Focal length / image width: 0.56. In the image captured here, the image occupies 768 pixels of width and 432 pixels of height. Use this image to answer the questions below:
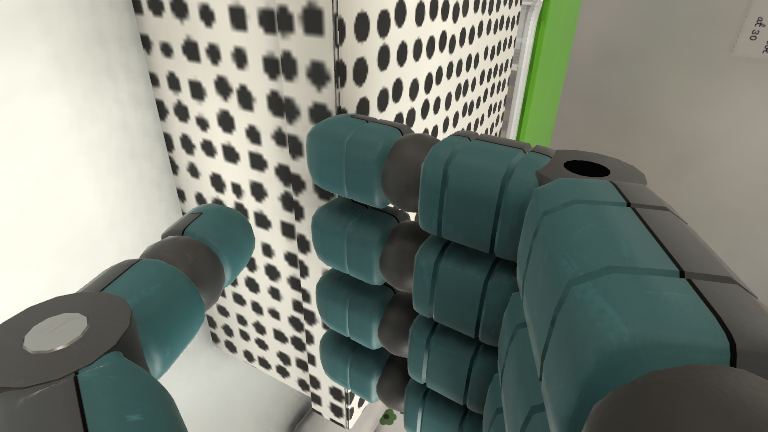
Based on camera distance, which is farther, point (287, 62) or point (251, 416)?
point (251, 416)

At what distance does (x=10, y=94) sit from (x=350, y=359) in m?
0.169

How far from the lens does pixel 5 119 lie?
17.2cm

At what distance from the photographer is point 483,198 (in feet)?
0.331

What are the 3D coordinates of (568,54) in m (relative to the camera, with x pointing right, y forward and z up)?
(0.268, 0.632, 0.235)

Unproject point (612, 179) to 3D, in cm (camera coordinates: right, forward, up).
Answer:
(4.9, 9.3, 0.8)

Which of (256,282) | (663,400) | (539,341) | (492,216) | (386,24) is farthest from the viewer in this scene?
(256,282)

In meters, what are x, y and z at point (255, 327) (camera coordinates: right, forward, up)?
(-0.080, 0.272, -0.070)

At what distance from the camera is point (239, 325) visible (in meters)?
0.281

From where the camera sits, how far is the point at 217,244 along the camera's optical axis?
0.150 m

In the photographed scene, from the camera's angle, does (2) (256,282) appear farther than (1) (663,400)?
Yes

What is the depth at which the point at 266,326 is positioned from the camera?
10.45 inches

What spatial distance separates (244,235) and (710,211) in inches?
38.30

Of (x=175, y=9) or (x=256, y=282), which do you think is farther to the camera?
(x=256, y=282)

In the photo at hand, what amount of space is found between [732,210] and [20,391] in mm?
1047

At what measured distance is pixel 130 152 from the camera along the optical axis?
22.0 cm

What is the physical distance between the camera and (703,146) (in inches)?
31.85

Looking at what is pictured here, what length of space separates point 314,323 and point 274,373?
0.259 ft

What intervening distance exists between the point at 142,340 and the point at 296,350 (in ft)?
0.507

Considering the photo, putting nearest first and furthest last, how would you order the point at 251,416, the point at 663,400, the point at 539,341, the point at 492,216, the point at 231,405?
the point at 663,400 → the point at 539,341 → the point at 492,216 → the point at 231,405 → the point at 251,416

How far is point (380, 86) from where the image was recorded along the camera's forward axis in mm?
185

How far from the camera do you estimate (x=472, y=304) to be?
116 millimetres

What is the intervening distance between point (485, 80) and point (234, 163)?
7.64 inches
